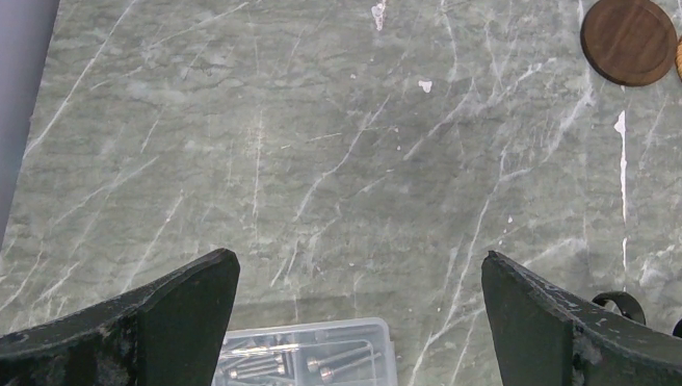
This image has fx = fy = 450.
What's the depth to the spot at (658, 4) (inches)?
approximately 15.9 inches
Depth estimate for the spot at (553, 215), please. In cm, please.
approximately 36.7 centimeters
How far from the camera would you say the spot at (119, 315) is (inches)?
approximately 3.5 inches
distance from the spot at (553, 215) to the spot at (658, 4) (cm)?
approximately 23.4 centimeters
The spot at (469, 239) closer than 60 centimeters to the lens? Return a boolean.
true
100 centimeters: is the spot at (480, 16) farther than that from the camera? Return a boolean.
false
